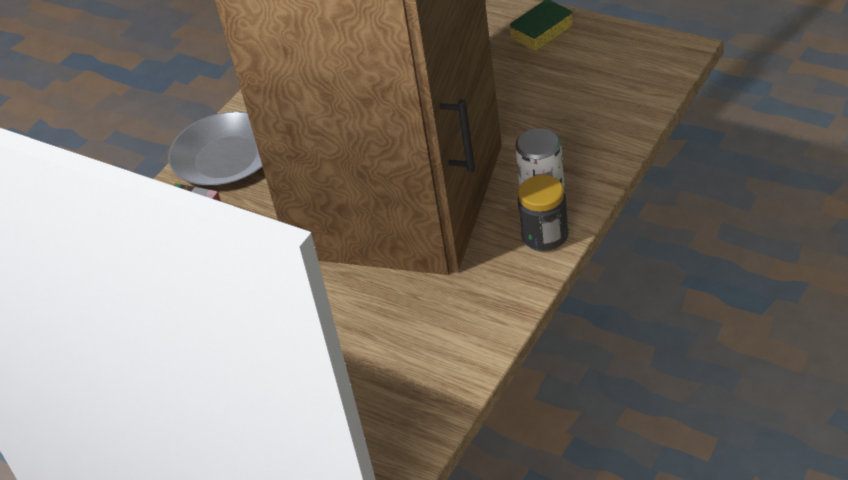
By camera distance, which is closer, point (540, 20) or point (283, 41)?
point (283, 41)

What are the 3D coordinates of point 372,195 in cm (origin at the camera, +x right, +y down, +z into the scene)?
(-7.1, -6.2, 188.3)

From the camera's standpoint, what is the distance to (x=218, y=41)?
12.808ft

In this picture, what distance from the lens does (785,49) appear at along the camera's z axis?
3.554 m

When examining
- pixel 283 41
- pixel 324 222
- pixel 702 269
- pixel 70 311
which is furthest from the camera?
pixel 702 269

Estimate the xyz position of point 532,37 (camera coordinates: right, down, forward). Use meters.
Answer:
(0.182, -0.340, 2.287)

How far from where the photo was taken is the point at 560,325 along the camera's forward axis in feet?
9.785

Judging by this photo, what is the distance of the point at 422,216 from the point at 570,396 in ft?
3.497

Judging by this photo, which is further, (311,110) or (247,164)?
(247,164)

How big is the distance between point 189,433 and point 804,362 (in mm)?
1586

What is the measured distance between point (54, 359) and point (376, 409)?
41.9 centimetres

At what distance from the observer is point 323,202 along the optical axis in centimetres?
192.0

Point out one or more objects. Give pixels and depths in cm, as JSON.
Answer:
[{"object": "plate", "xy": [215, 150], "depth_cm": 222.1}]

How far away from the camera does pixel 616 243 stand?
313.6 cm

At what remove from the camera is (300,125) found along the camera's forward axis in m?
1.822

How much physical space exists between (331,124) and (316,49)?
0.125 metres

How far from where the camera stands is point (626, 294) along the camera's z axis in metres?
3.022

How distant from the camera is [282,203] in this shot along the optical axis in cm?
194.5
